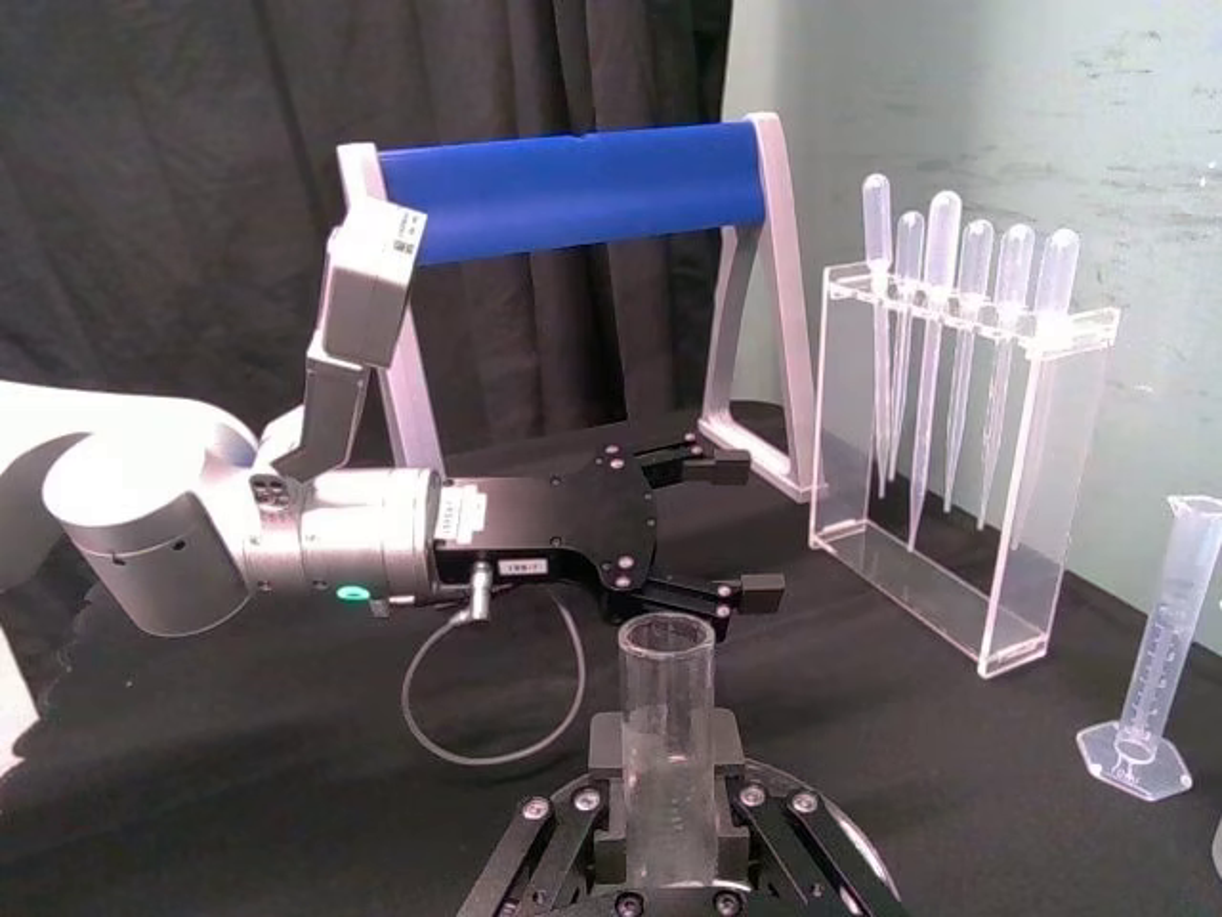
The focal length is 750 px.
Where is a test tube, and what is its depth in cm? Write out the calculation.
Position in the image: (659, 774)
Edge pixels: (623, 751), (713, 749)
Span in pixels = sqrt((713 - 623)^2 + (751 - 749)^2) = 90 px
Real span: about 1.7 cm
Depth = focal length * real span / span in pixels = 750 * 1.7 / 90 = 14.2 cm
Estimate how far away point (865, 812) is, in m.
0.33
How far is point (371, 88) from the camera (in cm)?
98.3
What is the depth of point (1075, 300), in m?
0.73
